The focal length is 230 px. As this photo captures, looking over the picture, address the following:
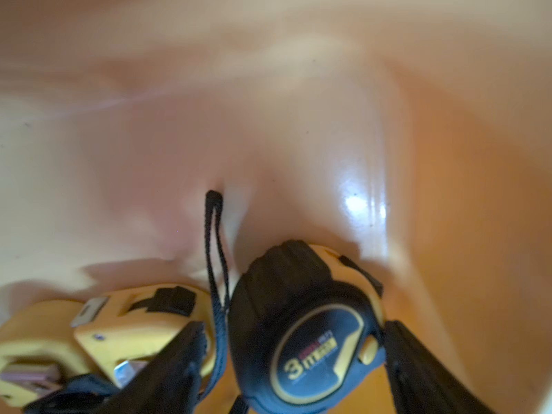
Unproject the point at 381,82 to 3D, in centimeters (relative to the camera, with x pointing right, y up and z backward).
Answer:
(3.8, 4.1, -8.0)

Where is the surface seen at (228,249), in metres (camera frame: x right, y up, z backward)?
(-0.022, -0.019, -0.113)

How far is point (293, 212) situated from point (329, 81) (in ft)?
0.17

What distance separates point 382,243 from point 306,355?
0.190 feet

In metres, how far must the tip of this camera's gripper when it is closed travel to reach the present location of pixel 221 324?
0.03

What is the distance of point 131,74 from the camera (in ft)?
0.27

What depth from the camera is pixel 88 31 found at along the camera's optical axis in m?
0.08

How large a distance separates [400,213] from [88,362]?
0.496 feet

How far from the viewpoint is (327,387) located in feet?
0.30

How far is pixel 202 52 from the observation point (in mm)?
77

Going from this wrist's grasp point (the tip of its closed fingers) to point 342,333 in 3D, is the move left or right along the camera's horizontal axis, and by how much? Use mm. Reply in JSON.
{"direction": "right", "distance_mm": 20}

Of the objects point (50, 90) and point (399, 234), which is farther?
point (399, 234)

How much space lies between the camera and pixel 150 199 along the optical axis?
0.331ft

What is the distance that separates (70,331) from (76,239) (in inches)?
1.46

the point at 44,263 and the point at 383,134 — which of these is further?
the point at 44,263

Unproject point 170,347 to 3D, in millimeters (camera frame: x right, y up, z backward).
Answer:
(-35, -44, -80)

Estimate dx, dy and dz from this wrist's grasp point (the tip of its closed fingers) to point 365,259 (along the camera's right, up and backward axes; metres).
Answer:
(0.040, 0.024, -0.019)

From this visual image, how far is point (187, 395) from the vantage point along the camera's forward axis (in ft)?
0.28

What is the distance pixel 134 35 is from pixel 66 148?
0.05 metres

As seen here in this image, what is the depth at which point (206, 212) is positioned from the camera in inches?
3.94

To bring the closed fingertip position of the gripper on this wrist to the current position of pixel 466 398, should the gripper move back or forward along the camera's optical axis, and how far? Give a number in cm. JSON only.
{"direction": "back", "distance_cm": 4.0}

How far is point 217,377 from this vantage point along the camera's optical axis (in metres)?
0.11

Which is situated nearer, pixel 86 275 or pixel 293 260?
pixel 293 260

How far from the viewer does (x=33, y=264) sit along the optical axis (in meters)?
0.12
